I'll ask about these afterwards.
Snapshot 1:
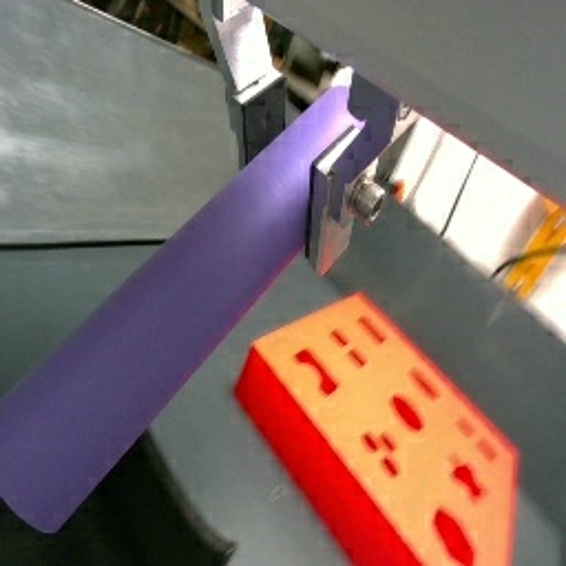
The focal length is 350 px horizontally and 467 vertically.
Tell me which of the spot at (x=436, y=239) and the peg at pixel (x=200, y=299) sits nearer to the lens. The peg at pixel (x=200, y=299), I think.
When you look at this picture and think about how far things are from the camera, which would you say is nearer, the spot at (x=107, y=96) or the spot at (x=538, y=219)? The spot at (x=107, y=96) sits closer.
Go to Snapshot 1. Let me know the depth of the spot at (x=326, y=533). 27.2 centimeters from the camera.
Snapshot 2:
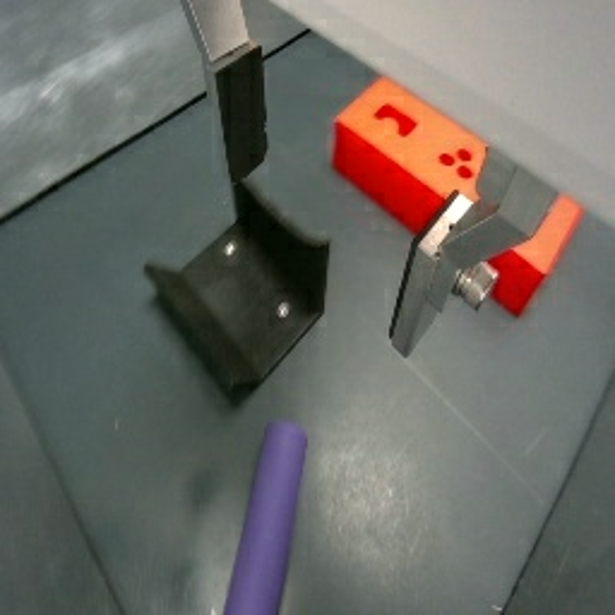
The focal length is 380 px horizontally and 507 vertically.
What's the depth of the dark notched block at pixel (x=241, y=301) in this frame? Close to 34.4 centimeters.
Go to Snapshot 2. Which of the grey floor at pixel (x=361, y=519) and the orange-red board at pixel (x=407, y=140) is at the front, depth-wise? The grey floor is closest.
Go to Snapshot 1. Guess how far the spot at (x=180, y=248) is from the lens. I'd say 10.7 centimeters.
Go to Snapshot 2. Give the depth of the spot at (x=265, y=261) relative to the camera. Approximately 36.3 centimeters.
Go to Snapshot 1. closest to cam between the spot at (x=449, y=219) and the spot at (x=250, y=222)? The closer one is the spot at (x=250, y=222).
